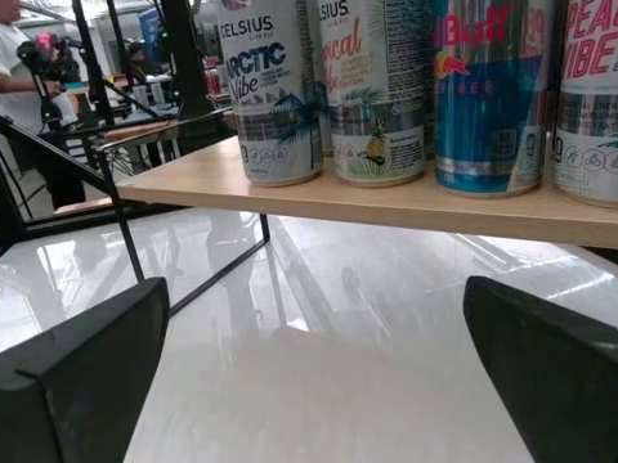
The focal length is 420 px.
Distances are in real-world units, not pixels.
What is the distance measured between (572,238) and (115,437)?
192 millimetres

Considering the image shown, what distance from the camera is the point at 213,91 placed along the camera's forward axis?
0.675 metres

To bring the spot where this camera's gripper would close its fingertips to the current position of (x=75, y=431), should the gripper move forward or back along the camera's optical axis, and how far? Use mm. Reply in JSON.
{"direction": "back", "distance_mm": 46}

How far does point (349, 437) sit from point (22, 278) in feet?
1.697

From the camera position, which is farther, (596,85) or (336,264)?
(336,264)

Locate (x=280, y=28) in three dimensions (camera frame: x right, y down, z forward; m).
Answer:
(-0.018, -0.126, 0.256)

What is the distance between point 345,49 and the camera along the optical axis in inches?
8.84

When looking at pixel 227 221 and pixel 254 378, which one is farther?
pixel 227 221

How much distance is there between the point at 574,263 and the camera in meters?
0.432

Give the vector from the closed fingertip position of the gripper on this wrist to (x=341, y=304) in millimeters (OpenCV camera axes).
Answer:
(30, 53, 305)

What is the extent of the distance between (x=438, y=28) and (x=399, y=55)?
0.080ft

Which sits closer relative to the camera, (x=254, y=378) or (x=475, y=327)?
(x=475, y=327)

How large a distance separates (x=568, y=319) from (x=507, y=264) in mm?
394

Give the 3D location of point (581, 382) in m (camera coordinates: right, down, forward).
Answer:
(0.047, 0.026, 0.075)

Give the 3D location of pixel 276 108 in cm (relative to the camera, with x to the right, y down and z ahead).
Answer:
(-2.2, -8.0, 26.9)

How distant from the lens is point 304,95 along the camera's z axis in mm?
273

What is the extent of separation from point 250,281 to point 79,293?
219mm

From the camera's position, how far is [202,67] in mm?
630

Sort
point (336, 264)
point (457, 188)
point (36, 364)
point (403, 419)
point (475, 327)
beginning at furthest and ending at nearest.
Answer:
point (336, 264)
point (403, 419)
point (457, 188)
point (475, 327)
point (36, 364)

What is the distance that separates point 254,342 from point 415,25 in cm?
28.0

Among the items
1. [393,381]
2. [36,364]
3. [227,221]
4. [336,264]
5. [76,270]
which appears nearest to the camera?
[36,364]

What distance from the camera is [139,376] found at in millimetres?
86

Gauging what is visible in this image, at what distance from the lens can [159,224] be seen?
2.211ft

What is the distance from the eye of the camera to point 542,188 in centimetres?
22.1

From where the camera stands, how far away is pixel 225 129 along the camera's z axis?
68.2 cm

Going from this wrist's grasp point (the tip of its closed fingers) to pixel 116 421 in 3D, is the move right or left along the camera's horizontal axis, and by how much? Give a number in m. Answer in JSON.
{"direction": "left", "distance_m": 0.039}

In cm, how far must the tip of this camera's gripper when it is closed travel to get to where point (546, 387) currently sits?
5.2
